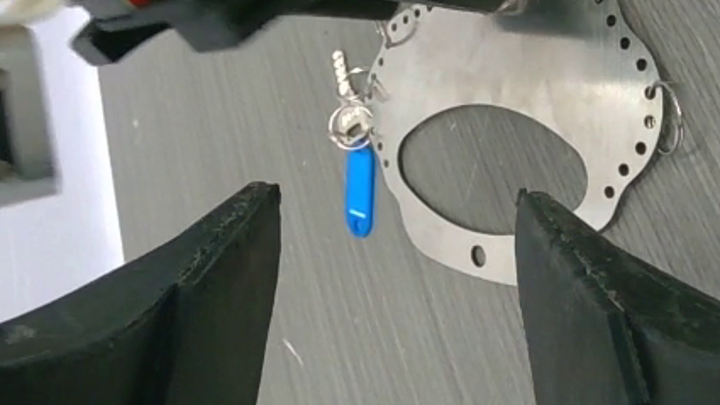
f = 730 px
Input: How much approach distance remains between the fingertips and the blue-tagged key? No need to be exact. Reply in plain English.
Output: 140 mm ahead.
Input: sideways move needed to align with the blue-tagged key? No need to be exact. Reply in plain English.
Output: I'd say 21 mm left.
